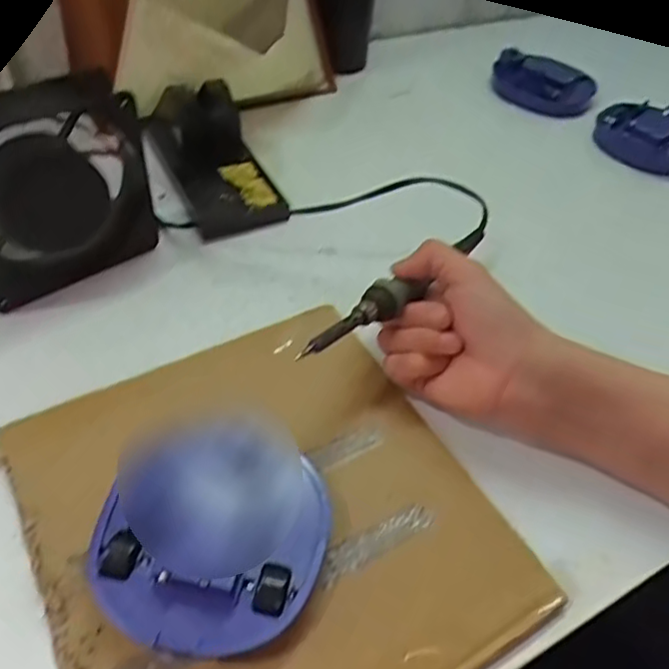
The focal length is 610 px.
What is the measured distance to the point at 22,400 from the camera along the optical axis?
35.7 centimetres

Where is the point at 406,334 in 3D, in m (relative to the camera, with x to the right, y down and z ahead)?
(0.042, 0.000, 0.357)

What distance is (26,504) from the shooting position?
0.31 metres

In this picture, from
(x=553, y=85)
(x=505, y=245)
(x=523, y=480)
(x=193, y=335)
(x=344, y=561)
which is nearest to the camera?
(x=344, y=561)

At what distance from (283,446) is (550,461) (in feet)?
0.53

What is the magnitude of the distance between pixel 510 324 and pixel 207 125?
0.29 m

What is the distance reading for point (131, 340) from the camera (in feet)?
1.31

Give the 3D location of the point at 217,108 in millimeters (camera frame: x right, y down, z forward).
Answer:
(-90, -174, 471)

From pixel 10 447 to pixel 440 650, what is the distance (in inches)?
9.55

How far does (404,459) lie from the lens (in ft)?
1.12

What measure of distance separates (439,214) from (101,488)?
29.7 cm

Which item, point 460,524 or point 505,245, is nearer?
point 460,524

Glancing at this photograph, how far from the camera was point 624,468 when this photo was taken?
334 mm

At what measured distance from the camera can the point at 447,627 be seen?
0.927 ft

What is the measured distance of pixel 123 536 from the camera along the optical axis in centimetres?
28.7

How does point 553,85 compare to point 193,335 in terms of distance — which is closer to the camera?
point 193,335

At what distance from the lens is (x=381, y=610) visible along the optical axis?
0.29m

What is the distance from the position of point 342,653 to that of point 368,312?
0.17 meters

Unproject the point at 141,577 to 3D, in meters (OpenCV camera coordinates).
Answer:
(-0.087, 0.109, 0.276)

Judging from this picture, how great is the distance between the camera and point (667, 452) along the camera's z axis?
0.33m

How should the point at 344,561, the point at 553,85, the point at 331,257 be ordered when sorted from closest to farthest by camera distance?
the point at 344,561 → the point at 331,257 → the point at 553,85

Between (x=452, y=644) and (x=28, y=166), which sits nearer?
(x=452, y=644)

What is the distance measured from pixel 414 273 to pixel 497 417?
0.10 meters
